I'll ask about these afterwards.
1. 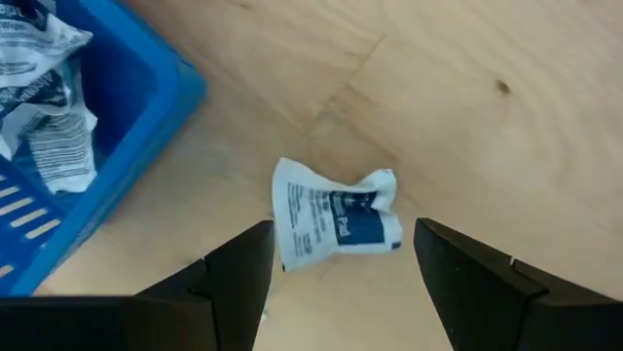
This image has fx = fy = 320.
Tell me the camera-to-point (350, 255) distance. ~13.6 centimetres.
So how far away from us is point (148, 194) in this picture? ~13.7 centimetres.
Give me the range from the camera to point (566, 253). ~13.0 centimetres.
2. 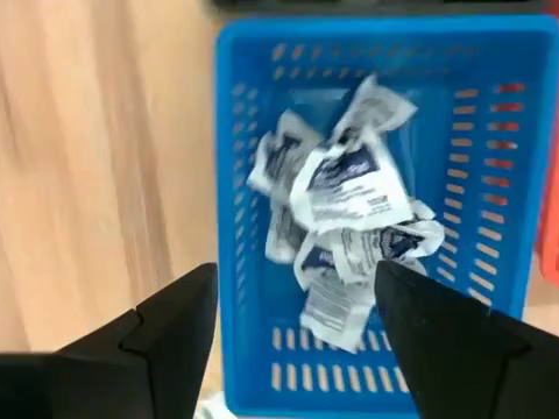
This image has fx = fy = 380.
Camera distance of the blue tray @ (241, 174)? ~14.9 centimetres.
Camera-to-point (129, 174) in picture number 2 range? ~18.7 centimetres.
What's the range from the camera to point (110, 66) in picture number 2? ~17.6 centimetres.
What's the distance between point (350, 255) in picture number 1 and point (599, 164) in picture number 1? ~10.3 centimetres.
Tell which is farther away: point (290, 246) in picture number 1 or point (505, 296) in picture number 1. Point (290, 246) in picture number 1.
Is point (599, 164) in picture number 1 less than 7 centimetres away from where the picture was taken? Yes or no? No.
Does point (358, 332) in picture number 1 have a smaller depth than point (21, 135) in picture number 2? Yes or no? Yes.
